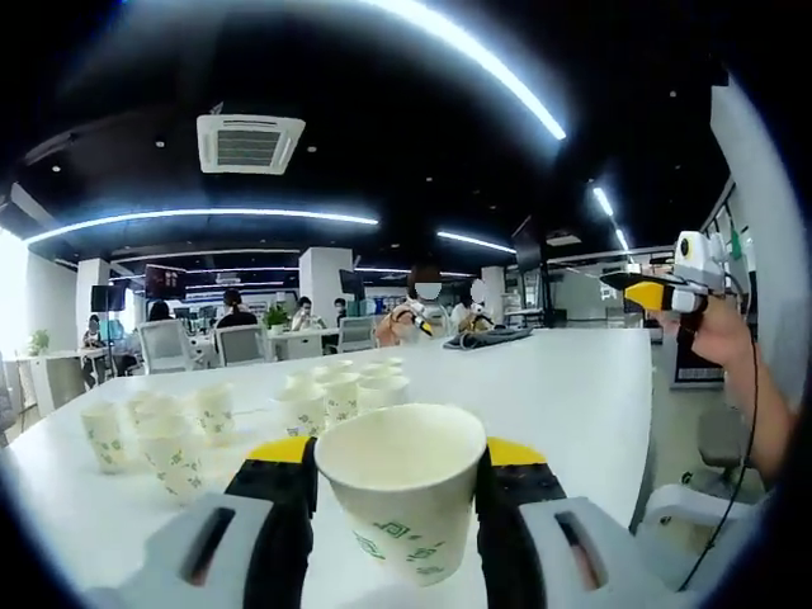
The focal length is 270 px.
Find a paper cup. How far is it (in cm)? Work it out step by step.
Pixel: (378, 392)
Opposite edges: (358, 395), (406, 392)
Size in the image = √((406 - 358)² + (395 - 392)²) = 48 px
True size ≈ 6.1 cm
Depth = focal length × true size / size in the image = 270 × 6.1 / 48 = 34.3 cm
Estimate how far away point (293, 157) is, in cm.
241.2
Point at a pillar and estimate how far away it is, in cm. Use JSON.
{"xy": [320, 265], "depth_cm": 580.3}
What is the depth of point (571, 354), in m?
0.75
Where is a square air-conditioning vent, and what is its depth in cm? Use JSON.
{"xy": [235, 142], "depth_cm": 160.7}
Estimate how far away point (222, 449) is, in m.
0.28
